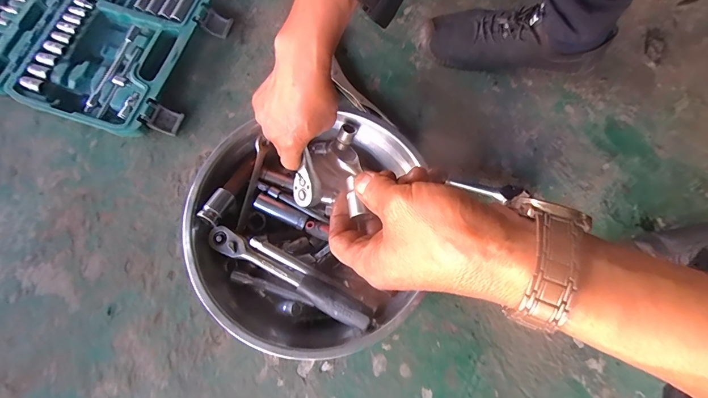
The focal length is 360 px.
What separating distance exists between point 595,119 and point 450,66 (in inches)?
8.71

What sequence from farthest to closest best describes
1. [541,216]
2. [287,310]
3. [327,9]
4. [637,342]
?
[287,310], [327,9], [541,216], [637,342]

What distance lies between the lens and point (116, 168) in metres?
0.475

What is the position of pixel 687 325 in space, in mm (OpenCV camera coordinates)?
(127, 48, 138)

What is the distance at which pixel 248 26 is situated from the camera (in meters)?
0.546

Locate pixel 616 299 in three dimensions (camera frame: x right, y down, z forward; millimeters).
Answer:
(108, 41, 149)

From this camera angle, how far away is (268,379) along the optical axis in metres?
0.412

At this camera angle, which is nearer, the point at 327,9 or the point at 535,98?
the point at 327,9

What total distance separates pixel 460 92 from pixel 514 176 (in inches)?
5.67

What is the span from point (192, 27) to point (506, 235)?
1.709 feet

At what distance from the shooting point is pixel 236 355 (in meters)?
0.418

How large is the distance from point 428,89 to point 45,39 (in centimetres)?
52.8

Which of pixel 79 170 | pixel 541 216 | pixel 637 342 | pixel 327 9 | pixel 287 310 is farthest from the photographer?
pixel 79 170

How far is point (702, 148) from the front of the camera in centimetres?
51.3

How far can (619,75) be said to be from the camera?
54.6 cm

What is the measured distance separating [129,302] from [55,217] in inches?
5.75

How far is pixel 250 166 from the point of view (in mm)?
426

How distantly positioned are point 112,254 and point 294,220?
0.775 feet

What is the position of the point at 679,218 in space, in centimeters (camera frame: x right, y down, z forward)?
(42.8, 2.6, 47.8)

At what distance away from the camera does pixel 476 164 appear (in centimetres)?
50.1

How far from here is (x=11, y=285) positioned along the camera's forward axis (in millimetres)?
433

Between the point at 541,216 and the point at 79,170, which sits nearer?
the point at 541,216

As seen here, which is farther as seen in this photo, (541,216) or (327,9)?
(327,9)
